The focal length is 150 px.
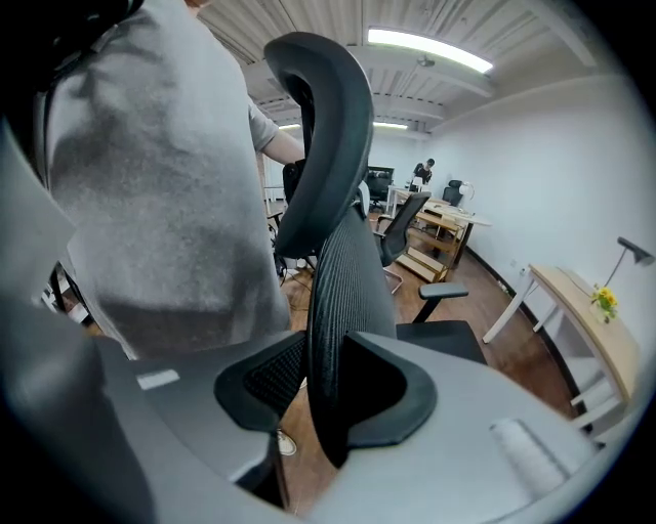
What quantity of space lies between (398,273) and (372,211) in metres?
3.40

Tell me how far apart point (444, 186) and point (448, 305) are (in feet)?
10.38

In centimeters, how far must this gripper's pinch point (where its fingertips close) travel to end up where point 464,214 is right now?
234.2

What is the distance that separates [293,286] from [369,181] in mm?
4331

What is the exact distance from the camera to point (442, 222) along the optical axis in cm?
130.3

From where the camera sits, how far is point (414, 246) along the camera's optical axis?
93.91 inches

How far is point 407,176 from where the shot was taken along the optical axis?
4.45m

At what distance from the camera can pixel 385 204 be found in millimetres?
4730

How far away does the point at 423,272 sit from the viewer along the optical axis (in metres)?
1.57

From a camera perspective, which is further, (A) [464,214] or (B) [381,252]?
(A) [464,214]

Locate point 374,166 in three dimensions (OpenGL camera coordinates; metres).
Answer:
(1.504, 2.964, -4.456)

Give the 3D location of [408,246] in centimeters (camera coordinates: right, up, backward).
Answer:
(76.2, 11.0, -136.5)

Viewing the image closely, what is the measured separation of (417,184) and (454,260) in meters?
1.72

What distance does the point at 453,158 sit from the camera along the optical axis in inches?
97.21

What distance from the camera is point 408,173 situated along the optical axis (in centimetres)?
438.4

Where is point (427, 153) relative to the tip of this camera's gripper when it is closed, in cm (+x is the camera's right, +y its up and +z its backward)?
(294.2, 314.1, -344.7)

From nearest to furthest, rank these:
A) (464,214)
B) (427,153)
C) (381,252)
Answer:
(381,252)
(464,214)
(427,153)

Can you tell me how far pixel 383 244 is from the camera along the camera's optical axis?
1.11 meters

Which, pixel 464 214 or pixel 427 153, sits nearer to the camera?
pixel 464 214

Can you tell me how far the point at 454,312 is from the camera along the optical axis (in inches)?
46.80

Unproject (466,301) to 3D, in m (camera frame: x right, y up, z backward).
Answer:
(1.484, -0.469, -1.290)

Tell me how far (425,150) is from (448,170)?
1.55m

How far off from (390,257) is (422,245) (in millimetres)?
1731

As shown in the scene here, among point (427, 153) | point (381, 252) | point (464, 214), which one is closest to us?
point (381, 252)

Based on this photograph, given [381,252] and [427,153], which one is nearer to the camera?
[381,252]
